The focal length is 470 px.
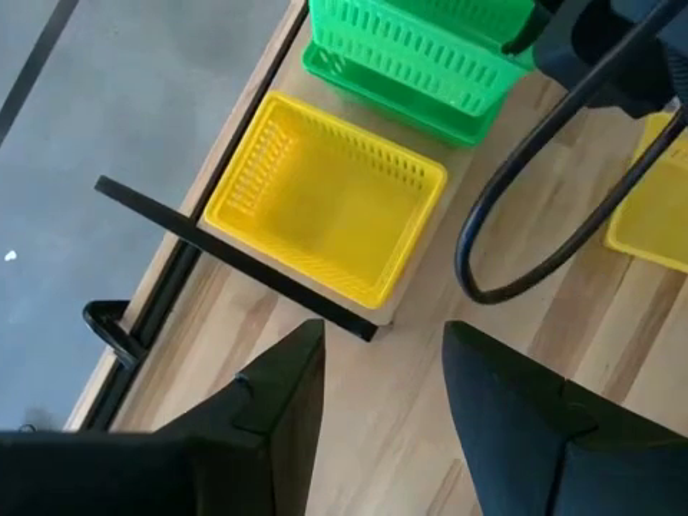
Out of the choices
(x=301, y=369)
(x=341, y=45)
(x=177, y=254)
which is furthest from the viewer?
(x=177, y=254)

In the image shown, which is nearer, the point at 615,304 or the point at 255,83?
the point at 615,304

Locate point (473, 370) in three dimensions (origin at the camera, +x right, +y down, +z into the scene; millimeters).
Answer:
(24, 21, 86)

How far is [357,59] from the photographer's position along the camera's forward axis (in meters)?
0.392

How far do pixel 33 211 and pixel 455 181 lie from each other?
5.250ft

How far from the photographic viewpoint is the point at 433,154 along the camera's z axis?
1.402 ft

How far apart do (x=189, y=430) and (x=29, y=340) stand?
1758 mm

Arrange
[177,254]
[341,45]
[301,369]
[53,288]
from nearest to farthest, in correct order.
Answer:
[301,369], [341,45], [177,254], [53,288]

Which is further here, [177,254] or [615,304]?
[177,254]

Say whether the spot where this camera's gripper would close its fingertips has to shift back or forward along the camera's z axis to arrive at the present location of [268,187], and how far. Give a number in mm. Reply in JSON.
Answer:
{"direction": "forward", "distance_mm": 312}

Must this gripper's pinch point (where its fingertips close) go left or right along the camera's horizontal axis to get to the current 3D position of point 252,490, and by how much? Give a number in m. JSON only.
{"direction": "left", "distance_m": 0.021}

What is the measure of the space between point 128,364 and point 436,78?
384 mm

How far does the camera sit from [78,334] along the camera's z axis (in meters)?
1.459

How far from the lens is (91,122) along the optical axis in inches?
60.72

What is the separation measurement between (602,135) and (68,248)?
1.565m

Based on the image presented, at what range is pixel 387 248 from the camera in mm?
416

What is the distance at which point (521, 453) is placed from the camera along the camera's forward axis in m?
0.070

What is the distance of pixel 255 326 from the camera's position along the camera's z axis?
1.503 feet

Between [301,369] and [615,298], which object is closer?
[301,369]

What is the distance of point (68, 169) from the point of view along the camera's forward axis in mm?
1538

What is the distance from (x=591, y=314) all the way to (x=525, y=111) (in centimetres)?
19.7

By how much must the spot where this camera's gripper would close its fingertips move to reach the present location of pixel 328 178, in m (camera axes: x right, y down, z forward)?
(-0.025, -0.093, 0.316)

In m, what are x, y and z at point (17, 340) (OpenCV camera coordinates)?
(-1.054, 0.267, 1.497)

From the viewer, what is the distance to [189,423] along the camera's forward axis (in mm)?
61

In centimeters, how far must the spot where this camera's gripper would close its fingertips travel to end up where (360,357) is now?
33.4

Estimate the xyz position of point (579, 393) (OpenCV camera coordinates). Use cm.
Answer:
(3.6, 2.1, 7.0)
